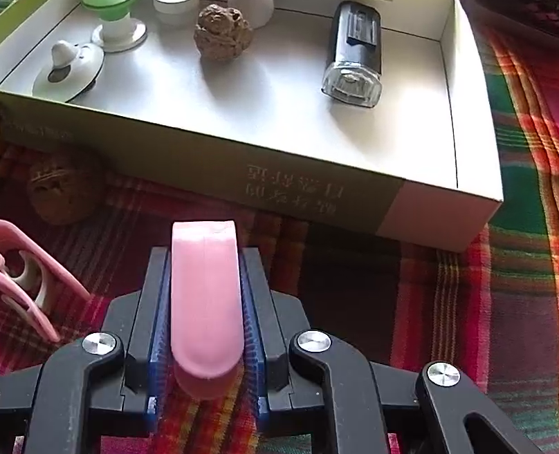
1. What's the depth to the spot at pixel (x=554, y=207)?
6.9 in
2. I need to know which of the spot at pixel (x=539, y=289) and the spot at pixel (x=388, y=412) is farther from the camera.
the spot at pixel (x=539, y=289)
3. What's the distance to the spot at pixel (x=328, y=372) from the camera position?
3.1 in
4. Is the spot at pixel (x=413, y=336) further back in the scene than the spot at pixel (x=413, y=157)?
no
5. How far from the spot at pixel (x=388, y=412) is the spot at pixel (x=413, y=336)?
2.8 in
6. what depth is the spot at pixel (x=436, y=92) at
8.1 in
